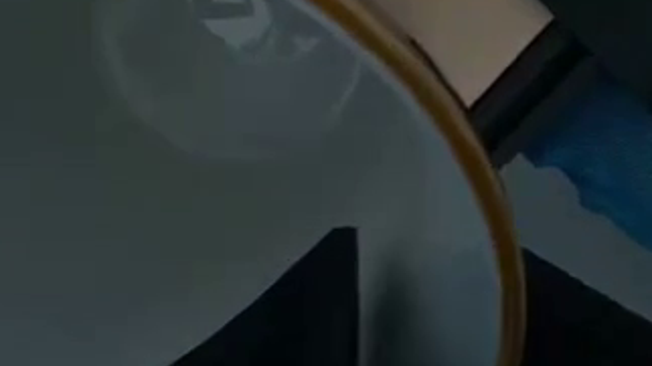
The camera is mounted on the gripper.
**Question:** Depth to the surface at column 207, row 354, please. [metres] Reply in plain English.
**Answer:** In camera coordinates, the surface at column 207, row 354 has a depth of 0.066 m.

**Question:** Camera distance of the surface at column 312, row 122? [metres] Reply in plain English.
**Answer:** Seen from the camera, the surface at column 312, row 122 lies at a depth of 0.185 m.

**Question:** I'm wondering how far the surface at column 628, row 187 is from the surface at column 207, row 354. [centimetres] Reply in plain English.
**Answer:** Going straight from the surface at column 207, row 354 to the surface at column 628, row 187 covers 37.3 cm.

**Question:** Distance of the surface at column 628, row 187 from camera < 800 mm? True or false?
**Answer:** true

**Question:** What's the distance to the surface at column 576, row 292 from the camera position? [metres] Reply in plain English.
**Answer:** Along the camera's viewing axis, the surface at column 576, row 292 is 0.079 m out.

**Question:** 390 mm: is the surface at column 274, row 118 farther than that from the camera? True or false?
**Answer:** false

